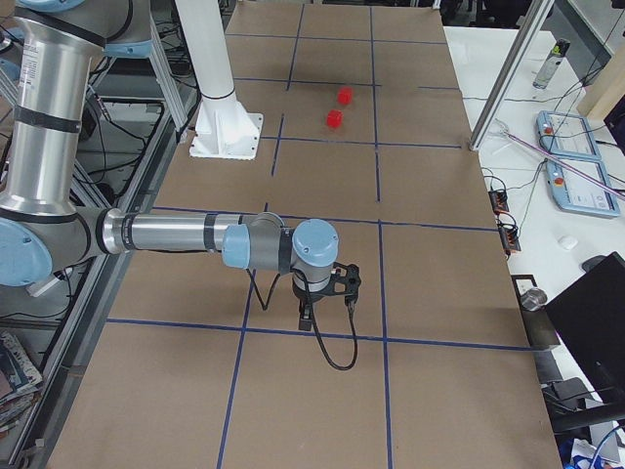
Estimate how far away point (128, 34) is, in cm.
64.0
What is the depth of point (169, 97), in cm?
132.3
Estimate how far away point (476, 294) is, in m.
1.088
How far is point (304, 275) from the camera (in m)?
0.636
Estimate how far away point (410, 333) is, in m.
1.018
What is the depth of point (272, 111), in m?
1.588
